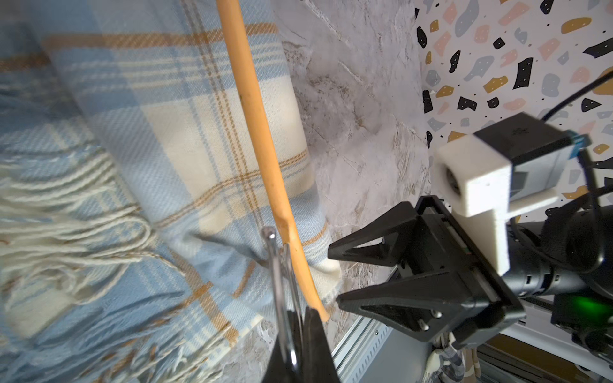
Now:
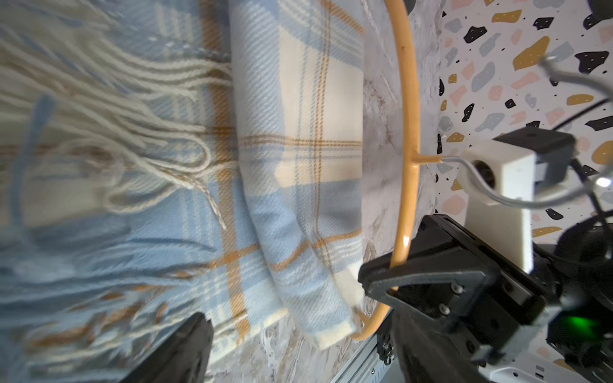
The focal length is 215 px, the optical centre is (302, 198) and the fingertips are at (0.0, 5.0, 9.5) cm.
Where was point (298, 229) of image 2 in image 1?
[242, 257]
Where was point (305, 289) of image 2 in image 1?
[266, 300]
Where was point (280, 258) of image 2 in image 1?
[232, 288]
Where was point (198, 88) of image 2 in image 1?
[116, 176]
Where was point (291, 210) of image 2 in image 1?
[225, 250]
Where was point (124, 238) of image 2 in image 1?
[100, 316]
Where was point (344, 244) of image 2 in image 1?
[305, 250]
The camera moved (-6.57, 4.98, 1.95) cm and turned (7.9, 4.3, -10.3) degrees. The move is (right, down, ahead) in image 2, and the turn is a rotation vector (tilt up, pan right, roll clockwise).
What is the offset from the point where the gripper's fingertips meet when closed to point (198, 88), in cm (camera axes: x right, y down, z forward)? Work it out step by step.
In image 1: (116, 176)
Lens distortion: small, but non-square pixels can throw off triangulation
Estimated depth ≈ 14.7 cm
Right of the camera ≈ -7.1 cm
Down from the camera ≈ -7.1 cm
From the fingertips = (right, down, depth) - fingertips = (-7.1, -7.1, 14.7) - (0.0, 5.0, 9.5) = (-7.1, -12.1, 5.2) cm
If I closed now, would that point be between the fingertips? no
